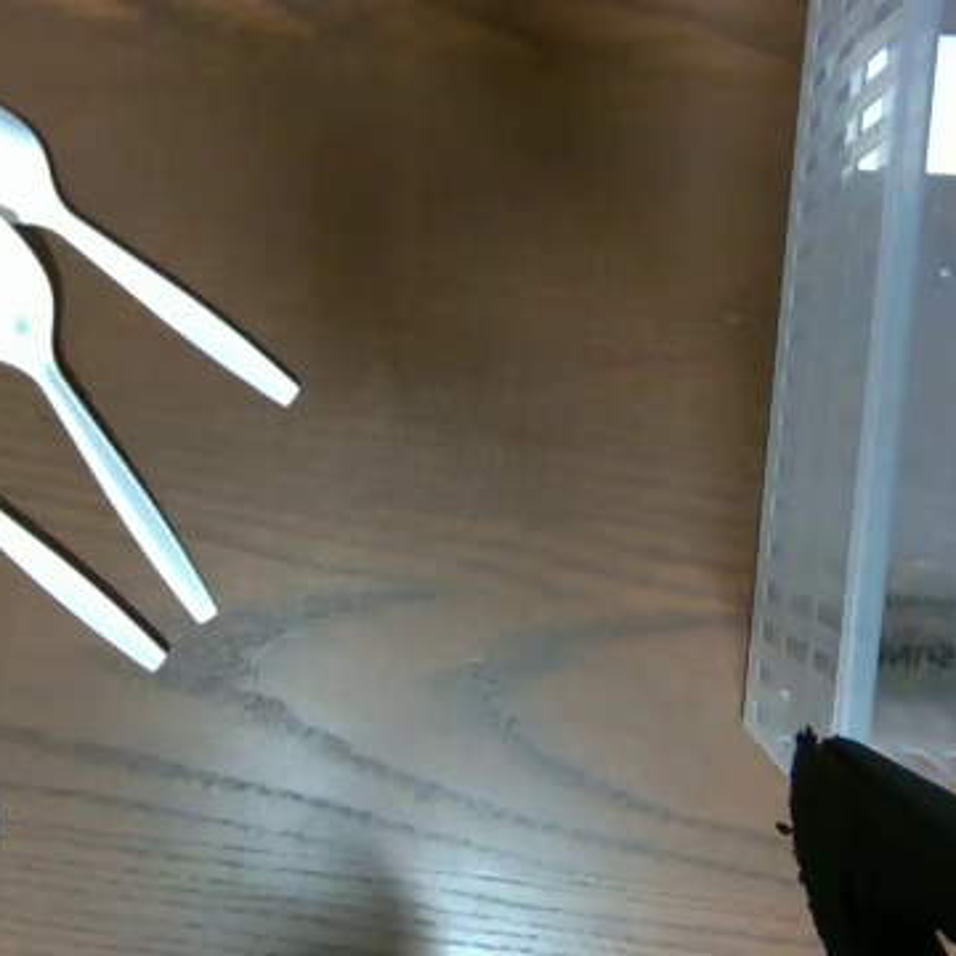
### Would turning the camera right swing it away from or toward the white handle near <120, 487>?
away from

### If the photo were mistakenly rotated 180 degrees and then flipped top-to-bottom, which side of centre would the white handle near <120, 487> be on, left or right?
right

